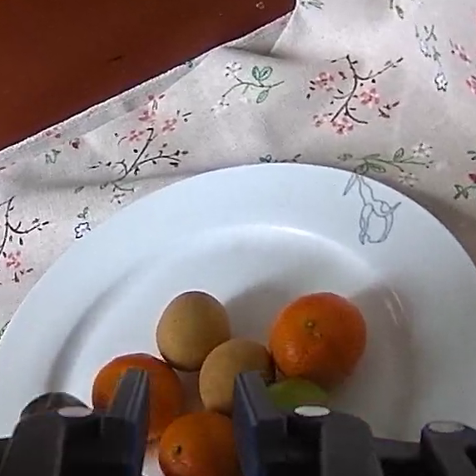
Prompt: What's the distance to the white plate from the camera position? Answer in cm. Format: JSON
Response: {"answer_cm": 26.7}

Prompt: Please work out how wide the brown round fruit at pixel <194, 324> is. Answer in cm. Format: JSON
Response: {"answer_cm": 2.9}

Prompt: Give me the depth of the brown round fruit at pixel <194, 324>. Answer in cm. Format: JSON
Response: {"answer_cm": 22.3}

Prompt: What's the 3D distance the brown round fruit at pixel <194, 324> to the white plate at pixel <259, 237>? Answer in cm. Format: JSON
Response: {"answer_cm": 6.1}

